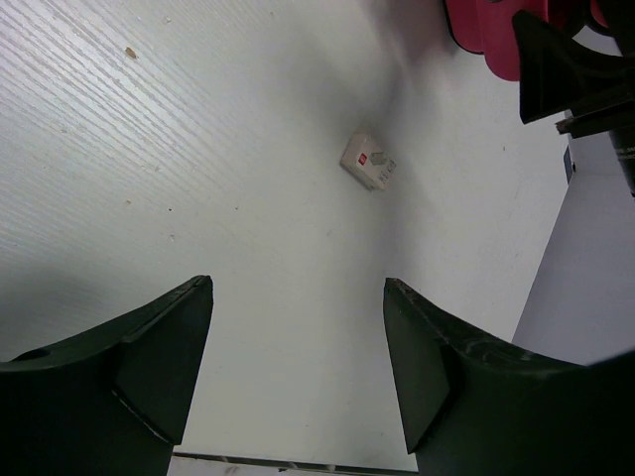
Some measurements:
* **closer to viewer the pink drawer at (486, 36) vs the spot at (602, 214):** the pink drawer at (486, 36)
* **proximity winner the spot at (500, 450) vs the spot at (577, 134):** the spot at (500, 450)
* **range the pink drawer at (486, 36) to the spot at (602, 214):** 29.0 in
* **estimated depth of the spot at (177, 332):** 4.4 in
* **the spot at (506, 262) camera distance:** 26.6 in
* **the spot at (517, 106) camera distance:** 22.4 in
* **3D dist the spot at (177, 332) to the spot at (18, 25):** 6.5 in
